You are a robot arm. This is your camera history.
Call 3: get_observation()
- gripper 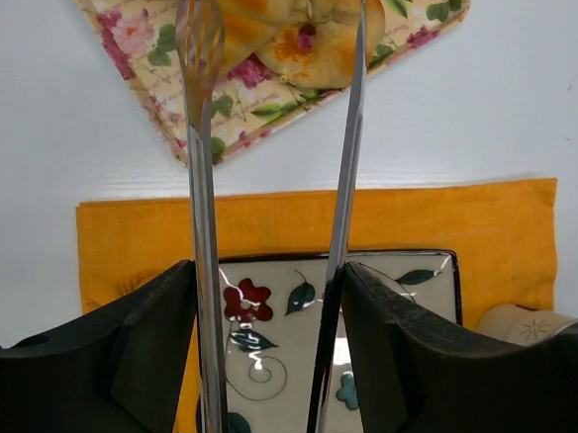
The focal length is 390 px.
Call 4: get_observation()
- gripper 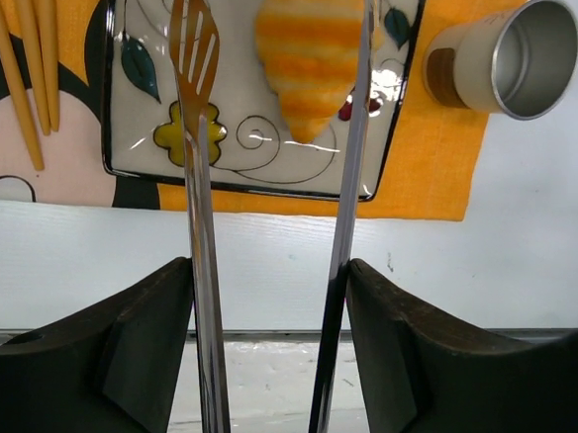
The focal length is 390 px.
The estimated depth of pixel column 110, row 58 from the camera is 24.0cm.
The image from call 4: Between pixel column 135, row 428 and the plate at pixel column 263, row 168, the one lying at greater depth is the plate at pixel column 263, row 168.
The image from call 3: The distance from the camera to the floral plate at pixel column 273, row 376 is 31.4cm.
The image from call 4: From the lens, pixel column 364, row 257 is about 36.6cm away.
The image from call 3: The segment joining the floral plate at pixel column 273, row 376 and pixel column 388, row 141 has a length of 22.3cm.
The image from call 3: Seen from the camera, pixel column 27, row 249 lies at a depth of 29.3cm.
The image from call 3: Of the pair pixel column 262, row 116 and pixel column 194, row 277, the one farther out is pixel column 262, row 116.
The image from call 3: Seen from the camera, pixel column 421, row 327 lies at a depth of 8.2cm.
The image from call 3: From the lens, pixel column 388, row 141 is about 34.3cm away.
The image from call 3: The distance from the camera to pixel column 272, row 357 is 31.4cm.
